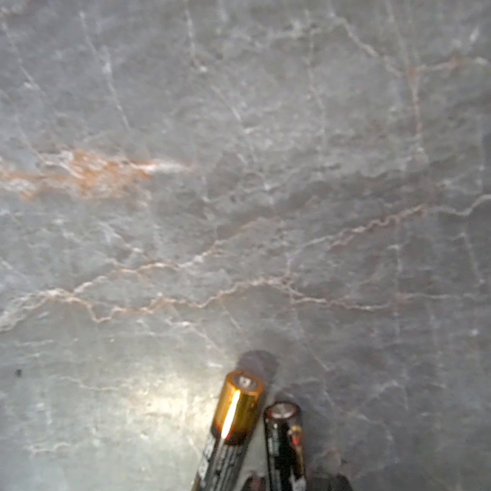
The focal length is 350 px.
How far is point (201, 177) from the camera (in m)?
0.09
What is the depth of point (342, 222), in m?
0.09
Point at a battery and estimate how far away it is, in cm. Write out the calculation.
Position in the image: (235, 417)
Edges: (203, 447), (243, 460)
Apparent size = √((243 − 203)² + (460 − 447)²) = 42 px
Physical size ≈ 1.1 cm
Distance from the camera = focal length × physical size / apparent size = 350 × 1.1 / 42 = 9.2 cm
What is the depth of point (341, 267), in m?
0.09
